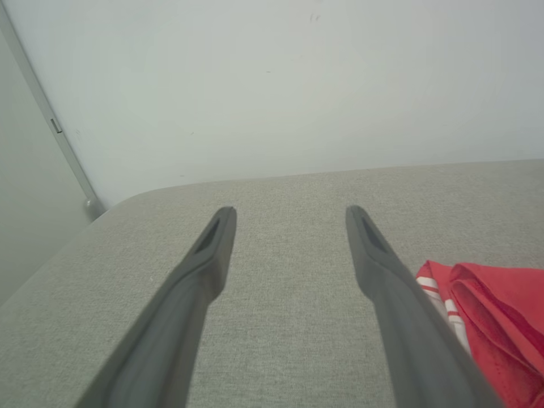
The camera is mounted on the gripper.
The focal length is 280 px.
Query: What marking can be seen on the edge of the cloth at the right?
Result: White stripes
Query: farther from camera: the wall @ 302,85 than point 489,247?
Result: Yes
Query: Is point 136,304 nearer to the point the photo was taken from than point 199,110?
Result: Yes
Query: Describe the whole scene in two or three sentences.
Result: Two dark grey gripper fingers reach over a plain, greyish fabric-like surface with a pale wall behind it. A folded red cloth with some white stripes lies at the right side. At the left is a pale panel with a slanted grey edge.
Query: Need depth of point 43,391 from the camera. In mm, please. No need to be exact.
Result: 228 mm
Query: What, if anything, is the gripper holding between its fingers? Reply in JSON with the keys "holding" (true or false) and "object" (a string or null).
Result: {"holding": false, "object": null}
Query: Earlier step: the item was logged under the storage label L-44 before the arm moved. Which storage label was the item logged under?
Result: L-44
